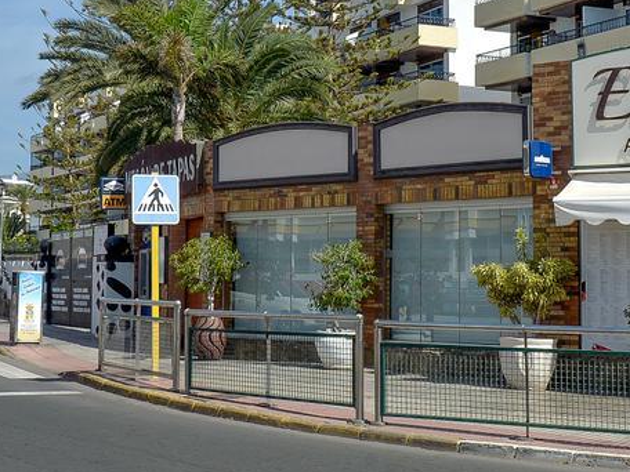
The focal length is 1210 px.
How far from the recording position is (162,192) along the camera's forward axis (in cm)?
1732

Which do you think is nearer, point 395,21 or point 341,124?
point 341,124

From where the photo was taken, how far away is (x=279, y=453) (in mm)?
11455

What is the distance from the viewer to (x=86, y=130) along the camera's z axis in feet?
185

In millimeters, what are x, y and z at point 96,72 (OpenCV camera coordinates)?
(-5236, -3911, 28630)

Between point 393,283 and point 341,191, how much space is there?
1.75 m

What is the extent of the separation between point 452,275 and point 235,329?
14.7 feet

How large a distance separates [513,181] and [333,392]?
4821 millimetres

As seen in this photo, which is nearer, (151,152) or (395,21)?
(151,152)

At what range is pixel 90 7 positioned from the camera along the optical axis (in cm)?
2875

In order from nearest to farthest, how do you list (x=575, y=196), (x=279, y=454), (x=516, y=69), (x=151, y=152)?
(x=279, y=454) → (x=575, y=196) → (x=151, y=152) → (x=516, y=69)

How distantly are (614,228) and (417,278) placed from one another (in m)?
3.78

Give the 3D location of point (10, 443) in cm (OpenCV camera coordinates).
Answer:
(-289, 197, 1157)

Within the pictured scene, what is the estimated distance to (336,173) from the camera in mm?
19677

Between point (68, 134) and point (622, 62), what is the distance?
43304mm

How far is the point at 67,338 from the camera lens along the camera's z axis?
2714cm

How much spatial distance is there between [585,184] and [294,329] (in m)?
4.31

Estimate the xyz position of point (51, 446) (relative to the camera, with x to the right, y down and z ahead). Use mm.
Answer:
(-2468, 1968, 11439)

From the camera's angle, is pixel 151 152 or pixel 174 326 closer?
pixel 174 326

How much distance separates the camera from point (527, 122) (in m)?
16.9

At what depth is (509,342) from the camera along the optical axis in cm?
1282

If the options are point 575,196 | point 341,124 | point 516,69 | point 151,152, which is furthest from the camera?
point 516,69

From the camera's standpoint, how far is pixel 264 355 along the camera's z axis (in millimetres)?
14608
